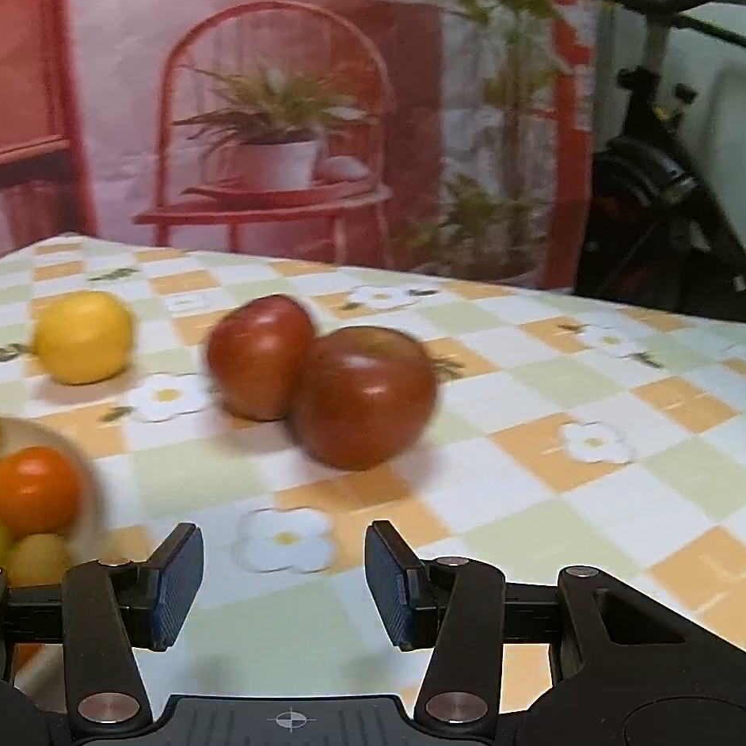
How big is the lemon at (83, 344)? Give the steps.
True span ≈ 5.4 cm
Edge pixels: (83, 292), (83, 383)
Apparent span = 383 - 292 = 91 px
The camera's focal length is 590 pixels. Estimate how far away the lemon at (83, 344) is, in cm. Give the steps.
Distance from the camera = focal length × true span / apparent span = 590 × 5.4 / 91 = 35.0 cm
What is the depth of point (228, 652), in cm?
18.1
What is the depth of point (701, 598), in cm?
17.3
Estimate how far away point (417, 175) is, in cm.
103.4
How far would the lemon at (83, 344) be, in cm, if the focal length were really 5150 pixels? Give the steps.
Distance from the camera = focal length × true span / apparent span = 5150 × 5.4 / 91 = 305.6 cm
